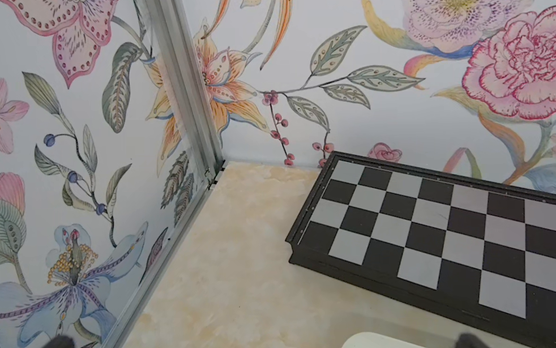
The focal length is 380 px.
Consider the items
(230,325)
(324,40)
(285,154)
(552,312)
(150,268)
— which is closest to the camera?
(552,312)

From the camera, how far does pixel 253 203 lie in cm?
53.5

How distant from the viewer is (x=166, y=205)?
564mm

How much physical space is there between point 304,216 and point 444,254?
15.1cm

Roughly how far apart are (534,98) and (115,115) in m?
0.483

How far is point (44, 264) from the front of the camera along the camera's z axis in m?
0.379

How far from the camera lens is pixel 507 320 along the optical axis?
34.5cm

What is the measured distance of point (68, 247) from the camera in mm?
405

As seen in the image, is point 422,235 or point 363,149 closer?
point 422,235

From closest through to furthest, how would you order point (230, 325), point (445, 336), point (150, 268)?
point (445, 336) → point (230, 325) → point (150, 268)

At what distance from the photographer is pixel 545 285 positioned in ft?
1.179

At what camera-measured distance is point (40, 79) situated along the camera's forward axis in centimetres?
34.4

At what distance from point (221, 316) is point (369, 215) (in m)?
0.194

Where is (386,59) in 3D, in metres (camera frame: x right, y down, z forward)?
(0.131, -0.131, 0.458)

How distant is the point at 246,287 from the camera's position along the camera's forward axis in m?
0.443

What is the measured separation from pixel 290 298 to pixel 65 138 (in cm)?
28.4

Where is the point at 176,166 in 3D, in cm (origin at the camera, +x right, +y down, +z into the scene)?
(-15.5, -1.2, 57.6)

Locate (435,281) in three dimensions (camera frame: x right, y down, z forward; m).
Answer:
(0.148, 0.094, 0.376)

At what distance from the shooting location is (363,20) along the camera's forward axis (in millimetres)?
437

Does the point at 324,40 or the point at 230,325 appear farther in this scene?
the point at 324,40

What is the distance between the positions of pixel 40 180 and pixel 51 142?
0.117 ft

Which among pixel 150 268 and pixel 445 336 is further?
pixel 150 268

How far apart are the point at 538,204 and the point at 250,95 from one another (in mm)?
372
